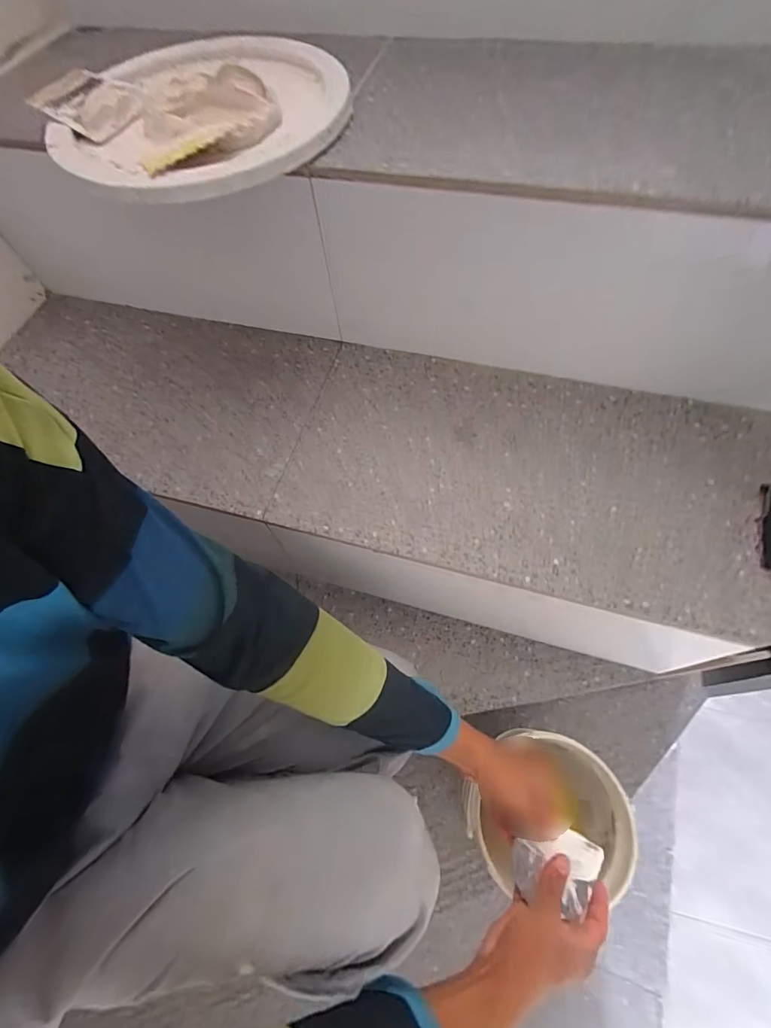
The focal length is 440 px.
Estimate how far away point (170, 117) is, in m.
0.450
